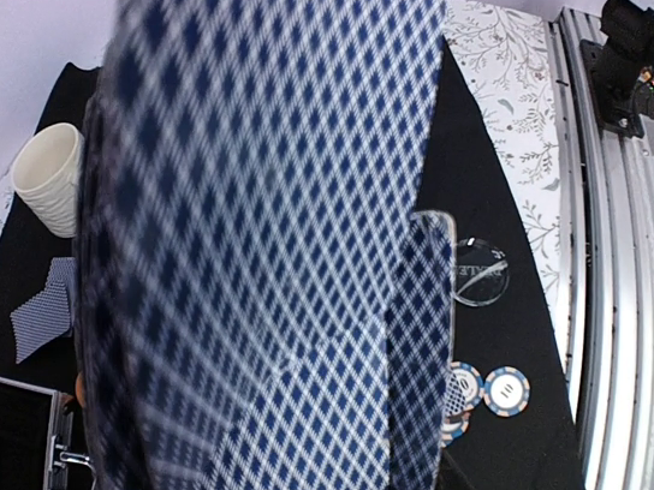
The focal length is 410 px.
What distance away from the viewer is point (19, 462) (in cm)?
26.6

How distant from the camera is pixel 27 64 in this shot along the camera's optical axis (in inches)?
17.51

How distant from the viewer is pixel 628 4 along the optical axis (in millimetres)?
318

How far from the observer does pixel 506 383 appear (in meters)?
0.289

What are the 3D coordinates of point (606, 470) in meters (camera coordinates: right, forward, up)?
(0.226, 0.244, -0.184)

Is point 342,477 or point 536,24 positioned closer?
point 342,477

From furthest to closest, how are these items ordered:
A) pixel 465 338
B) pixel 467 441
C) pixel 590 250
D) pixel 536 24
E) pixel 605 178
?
pixel 536 24 → pixel 605 178 → pixel 590 250 → pixel 465 338 → pixel 467 441

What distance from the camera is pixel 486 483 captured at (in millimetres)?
255

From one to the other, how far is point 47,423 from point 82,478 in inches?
2.18

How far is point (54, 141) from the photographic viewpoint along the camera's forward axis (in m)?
0.365

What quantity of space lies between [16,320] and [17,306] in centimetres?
1.7

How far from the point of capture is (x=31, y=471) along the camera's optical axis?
26.1cm

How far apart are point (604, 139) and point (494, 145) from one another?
0.503 feet

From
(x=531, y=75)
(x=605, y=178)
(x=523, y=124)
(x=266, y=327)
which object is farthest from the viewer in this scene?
(x=531, y=75)

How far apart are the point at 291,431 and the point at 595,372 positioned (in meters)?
0.338

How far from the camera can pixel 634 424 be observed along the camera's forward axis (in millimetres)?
258

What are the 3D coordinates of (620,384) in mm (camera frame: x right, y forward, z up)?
(252, 276, -121)

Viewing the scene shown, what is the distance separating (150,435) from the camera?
4.2 centimetres

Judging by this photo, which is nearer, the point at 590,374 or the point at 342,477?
the point at 342,477

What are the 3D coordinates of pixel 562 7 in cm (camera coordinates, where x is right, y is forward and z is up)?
(41.1, 55.6, 41.9)

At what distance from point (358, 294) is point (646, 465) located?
36.2cm

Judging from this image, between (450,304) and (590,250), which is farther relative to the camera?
(590,250)
